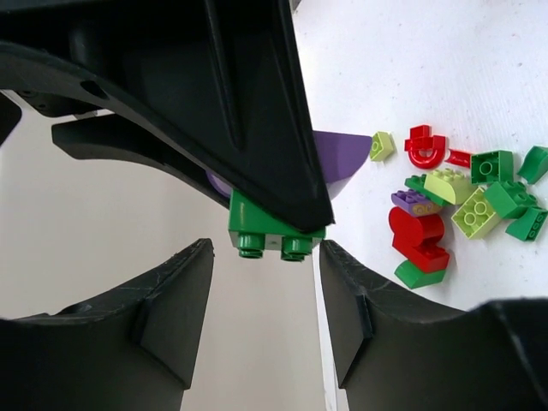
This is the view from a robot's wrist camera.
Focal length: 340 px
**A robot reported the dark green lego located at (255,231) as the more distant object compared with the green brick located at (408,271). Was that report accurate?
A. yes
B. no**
B.

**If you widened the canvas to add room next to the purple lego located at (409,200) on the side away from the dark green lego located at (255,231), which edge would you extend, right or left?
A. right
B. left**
A.

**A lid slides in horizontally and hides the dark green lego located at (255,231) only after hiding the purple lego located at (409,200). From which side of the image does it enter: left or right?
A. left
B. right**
B.

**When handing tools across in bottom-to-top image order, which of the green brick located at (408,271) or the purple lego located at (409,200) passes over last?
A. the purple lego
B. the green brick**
A.

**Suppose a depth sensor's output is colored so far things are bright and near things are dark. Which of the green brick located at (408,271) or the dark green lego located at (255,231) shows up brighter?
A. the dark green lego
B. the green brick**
B.

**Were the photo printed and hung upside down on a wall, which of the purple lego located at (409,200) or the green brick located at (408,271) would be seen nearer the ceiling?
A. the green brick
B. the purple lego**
A.

